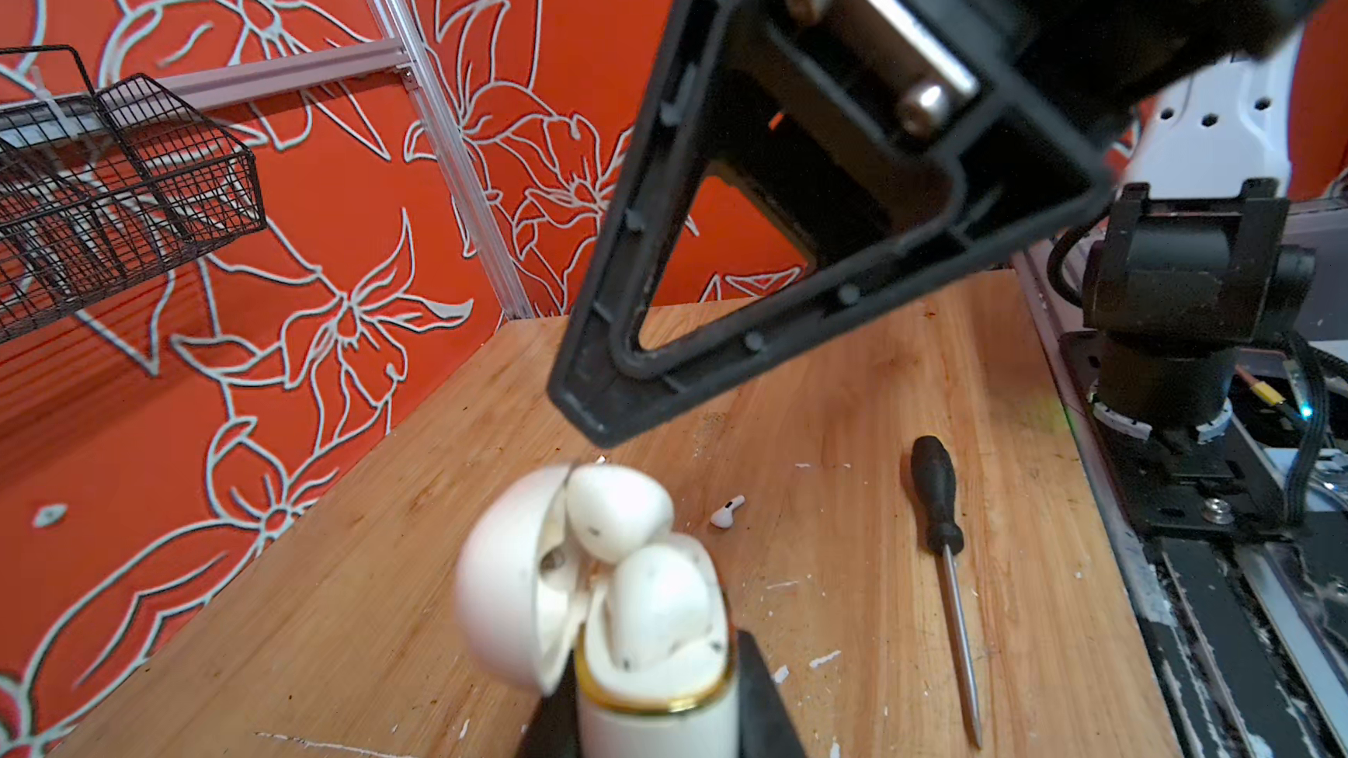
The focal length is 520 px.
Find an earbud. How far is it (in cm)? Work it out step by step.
Location: (660, 592)
Opposite edges: (608, 610), (710, 602)
Apparent span = √((710 - 608)² + (610 - 602)²) = 102 px
True span ≈ 1.4 cm
Distance = focal length · true span / apparent span = 520 · 1.4 / 102 = 7.1 cm
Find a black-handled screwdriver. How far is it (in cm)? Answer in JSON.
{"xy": [934, 479], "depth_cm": 34.4}
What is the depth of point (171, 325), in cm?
51.2
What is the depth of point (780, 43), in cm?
7.6
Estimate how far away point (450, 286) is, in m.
0.822
